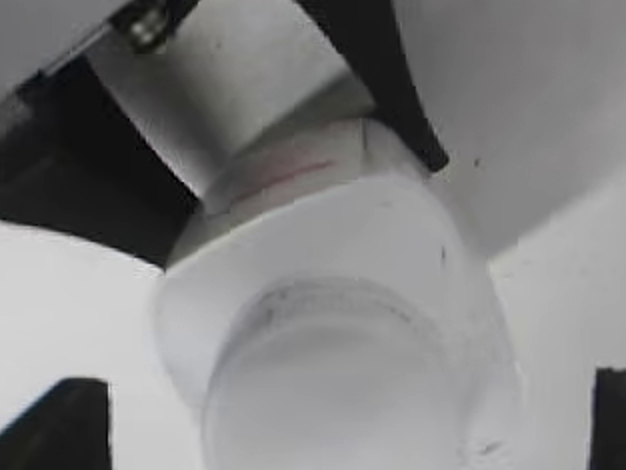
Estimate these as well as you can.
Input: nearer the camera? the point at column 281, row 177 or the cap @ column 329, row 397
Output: cap @ column 329, row 397
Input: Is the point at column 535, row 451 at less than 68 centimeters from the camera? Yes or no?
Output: Yes.
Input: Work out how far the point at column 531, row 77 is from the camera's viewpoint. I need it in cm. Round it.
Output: 26
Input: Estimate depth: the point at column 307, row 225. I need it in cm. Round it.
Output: 17
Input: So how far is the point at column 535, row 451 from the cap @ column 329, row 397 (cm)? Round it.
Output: 16
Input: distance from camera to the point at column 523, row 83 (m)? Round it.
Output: 0.26
